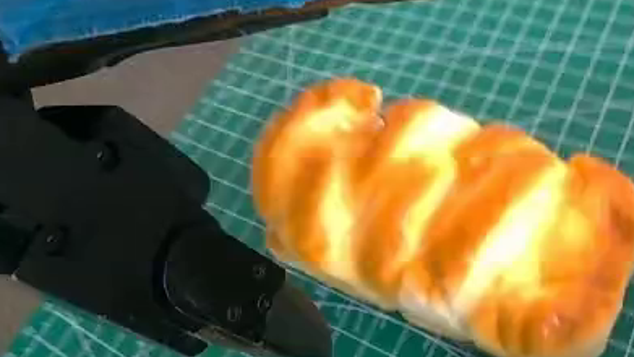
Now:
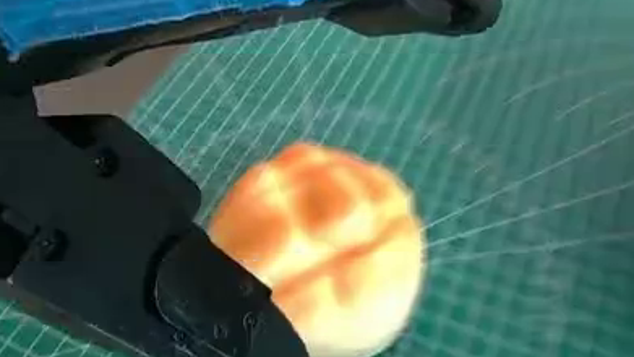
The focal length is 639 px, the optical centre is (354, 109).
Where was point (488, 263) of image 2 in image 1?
out of view
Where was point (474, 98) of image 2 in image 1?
hidden
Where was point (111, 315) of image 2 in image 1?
on the gripper
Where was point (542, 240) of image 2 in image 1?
out of view
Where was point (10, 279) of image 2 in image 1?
on the gripper
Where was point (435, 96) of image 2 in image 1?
hidden
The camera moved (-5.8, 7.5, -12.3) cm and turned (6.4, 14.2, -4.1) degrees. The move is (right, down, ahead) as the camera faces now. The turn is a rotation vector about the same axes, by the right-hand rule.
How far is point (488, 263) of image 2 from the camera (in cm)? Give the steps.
Same point in image 1: out of view, so can't triangulate
Depth: about 24.8 cm
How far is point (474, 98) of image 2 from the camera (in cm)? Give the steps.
Same point in image 1: hidden, so can't triangulate
Depth: about 31.1 cm
